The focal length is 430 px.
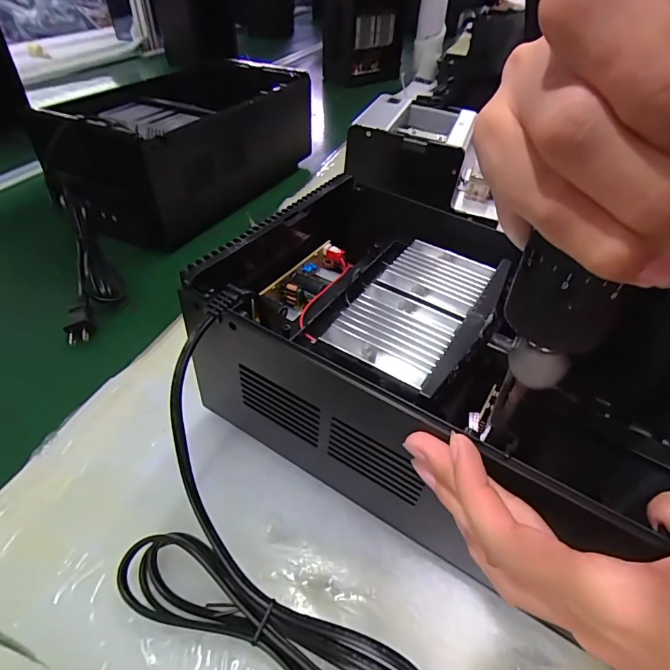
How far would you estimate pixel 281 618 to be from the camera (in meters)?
0.22

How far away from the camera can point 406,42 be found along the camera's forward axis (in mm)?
1196

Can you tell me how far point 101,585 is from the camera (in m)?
0.25

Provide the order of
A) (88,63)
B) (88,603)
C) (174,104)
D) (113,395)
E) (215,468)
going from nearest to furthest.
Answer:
1. (88,603)
2. (215,468)
3. (113,395)
4. (174,104)
5. (88,63)

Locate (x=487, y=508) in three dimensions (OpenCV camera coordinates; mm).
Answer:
(58, 66, 162)

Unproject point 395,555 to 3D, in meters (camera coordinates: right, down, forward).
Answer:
(0.039, 0.143, 0.276)

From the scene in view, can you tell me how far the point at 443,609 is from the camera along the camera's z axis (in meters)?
0.26

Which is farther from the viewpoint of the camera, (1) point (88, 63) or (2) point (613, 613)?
(1) point (88, 63)

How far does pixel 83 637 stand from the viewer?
232 millimetres

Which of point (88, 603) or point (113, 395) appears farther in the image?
point (113, 395)

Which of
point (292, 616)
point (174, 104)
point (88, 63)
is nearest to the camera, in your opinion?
point (292, 616)

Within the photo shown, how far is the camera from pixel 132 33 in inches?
56.32

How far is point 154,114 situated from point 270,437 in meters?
0.48

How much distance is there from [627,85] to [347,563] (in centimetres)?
27.5

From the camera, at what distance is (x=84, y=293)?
0.43m

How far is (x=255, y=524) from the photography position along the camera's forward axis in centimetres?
28.3

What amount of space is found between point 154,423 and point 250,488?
9.2 cm

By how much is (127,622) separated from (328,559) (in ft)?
0.39

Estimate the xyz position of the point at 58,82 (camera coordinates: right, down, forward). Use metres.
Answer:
(-0.782, -0.715, 1.208)

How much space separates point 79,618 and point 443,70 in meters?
1.15

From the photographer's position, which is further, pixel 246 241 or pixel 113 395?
pixel 113 395

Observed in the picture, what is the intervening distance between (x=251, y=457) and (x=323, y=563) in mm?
90

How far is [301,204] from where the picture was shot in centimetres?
30.8
